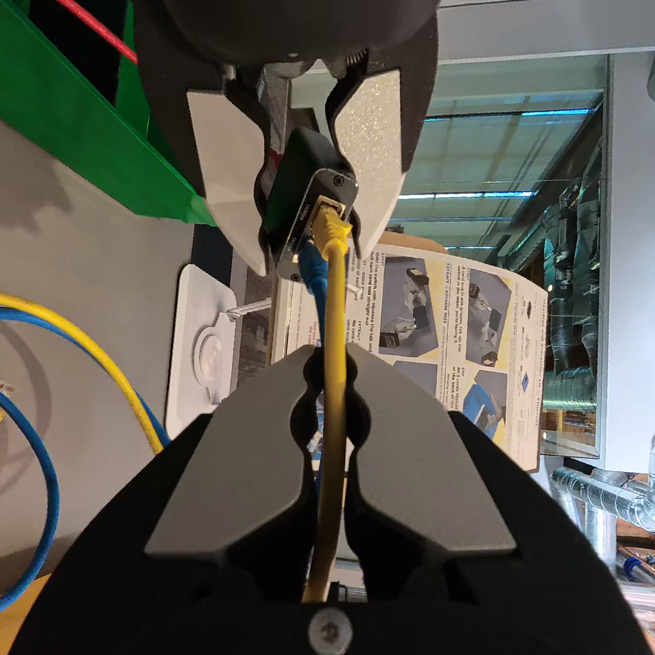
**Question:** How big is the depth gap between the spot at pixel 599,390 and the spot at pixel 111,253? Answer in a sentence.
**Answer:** The spot at pixel 599,390 is 85 inches farther back.

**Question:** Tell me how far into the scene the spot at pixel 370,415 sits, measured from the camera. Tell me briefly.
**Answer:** Roughly 4 inches.

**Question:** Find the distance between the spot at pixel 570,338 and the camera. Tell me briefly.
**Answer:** Estimated at 159 inches.

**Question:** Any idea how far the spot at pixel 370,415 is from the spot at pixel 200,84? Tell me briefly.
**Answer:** Roughly 5 inches in a straight line.

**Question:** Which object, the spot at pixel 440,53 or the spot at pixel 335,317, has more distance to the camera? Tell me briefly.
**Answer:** The spot at pixel 440,53.

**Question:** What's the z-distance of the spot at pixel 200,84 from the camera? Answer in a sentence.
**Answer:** That's 6 inches.

